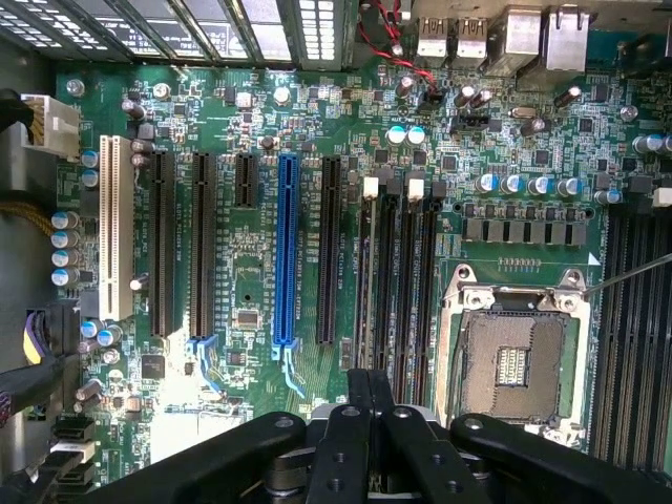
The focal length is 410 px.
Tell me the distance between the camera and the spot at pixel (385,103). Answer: 200 millimetres
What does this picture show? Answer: A black robot gripper is over a green computer motherboard with expansion slots, memory slots and a processor socket inside a metal case.
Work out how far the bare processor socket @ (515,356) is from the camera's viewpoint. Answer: 208 millimetres
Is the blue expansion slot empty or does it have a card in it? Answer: Empty
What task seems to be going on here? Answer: Assembling or servicing a computer
